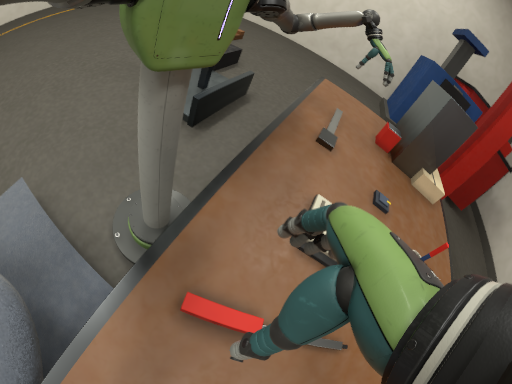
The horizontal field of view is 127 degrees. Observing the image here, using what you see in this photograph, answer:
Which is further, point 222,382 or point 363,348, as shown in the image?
point 222,382

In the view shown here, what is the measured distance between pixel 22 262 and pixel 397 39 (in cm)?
714.8

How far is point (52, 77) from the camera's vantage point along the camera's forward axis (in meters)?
1.633

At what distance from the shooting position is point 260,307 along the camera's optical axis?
40.1cm

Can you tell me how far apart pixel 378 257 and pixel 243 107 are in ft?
8.047

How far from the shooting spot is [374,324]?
0.201ft

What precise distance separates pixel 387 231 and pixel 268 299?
0.371 metres

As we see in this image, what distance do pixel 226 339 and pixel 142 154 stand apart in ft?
2.108

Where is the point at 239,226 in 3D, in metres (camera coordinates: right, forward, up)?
(-0.036, 0.491, -0.074)

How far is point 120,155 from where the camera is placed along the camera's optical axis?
146.1 centimetres

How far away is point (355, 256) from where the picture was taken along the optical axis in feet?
0.293

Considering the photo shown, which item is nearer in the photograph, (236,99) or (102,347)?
(102,347)

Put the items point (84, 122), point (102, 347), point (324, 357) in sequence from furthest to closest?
point (84, 122)
point (324, 357)
point (102, 347)

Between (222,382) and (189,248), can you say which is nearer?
(222,382)

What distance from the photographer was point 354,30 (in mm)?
4511

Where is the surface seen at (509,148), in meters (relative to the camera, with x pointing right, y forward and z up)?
(4.274, 2.113, 0.733)

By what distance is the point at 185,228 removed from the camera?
0.443 meters

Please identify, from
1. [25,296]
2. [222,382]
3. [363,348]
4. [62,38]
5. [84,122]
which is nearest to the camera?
[363,348]

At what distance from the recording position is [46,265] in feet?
2.336

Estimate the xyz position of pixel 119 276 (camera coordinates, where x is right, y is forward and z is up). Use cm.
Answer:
(-73.4, 103.0, -45.4)

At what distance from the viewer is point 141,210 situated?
115.8cm

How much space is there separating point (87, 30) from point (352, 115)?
170.97 inches

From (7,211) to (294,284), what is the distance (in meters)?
1.452
